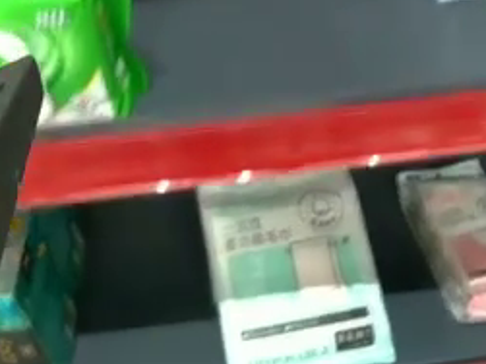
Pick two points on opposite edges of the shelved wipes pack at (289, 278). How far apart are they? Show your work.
True size ≈ 17.4 cm
Endpoints: (215, 292), (372, 264)
Size in pixels = sqrt((372 - 215)^2 + (292 - 264)^2) = 159 px
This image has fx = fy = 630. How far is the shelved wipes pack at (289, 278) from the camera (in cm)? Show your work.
Depth = focal length * true size / size in pixels = 630 * 17.4 / 159 = 68.9 cm
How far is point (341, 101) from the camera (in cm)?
40.0
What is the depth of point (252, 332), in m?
0.668
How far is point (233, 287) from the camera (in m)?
0.688
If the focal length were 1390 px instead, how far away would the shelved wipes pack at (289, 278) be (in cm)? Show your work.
Depth = focal length * true size / size in pixels = 1390 * 17.4 / 159 = 152.1 cm
